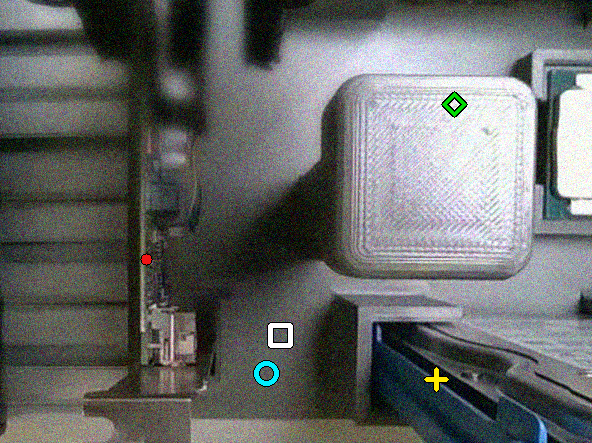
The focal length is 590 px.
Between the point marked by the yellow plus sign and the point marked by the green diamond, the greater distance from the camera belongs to the point marked by the yellow plus sign.
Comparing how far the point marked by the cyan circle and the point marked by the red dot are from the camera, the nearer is the point marked by the red dot.
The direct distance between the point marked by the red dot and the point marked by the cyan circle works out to 9.8 centimetres.
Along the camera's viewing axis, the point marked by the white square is 22.3 centimetres out.
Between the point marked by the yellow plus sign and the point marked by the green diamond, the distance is 8.0 centimetres.
